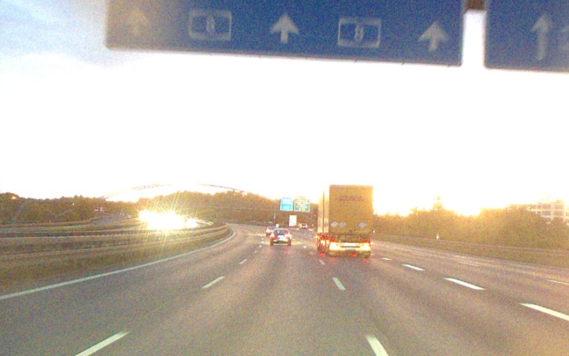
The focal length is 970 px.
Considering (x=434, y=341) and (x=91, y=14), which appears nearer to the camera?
(x=434, y=341)

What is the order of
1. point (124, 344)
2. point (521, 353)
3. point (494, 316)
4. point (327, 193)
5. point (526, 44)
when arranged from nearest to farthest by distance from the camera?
point (521, 353) → point (124, 344) → point (494, 316) → point (526, 44) → point (327, 193)

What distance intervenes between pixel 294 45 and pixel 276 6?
101 centimetres

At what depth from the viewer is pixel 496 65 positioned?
2423 cm

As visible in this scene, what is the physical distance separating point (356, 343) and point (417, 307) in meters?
6.29

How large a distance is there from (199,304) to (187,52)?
7312 mm

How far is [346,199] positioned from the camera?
178ft

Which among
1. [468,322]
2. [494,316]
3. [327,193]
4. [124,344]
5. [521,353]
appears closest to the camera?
[521,353]

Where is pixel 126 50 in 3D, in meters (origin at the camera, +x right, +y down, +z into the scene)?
(-3.97, -3.05, 24.76)

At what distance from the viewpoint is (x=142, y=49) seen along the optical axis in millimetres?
24703

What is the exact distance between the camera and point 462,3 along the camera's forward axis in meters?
24.4

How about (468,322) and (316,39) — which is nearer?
(468,322)

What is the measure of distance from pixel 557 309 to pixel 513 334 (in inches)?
200

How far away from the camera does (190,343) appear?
523 inches

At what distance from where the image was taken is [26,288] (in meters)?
24.8

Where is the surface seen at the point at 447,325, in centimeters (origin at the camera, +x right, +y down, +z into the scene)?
(270, 233, 1590)

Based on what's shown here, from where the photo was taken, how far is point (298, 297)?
73.5 feet

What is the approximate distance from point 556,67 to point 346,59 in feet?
17.2

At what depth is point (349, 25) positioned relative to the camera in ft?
80.4

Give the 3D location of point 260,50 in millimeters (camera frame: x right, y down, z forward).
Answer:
(-603, -3034, 24622)

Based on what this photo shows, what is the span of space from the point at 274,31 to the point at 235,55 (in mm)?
1114

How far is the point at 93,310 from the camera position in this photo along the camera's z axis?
18481mm

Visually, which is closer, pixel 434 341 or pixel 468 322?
pixel 434 341
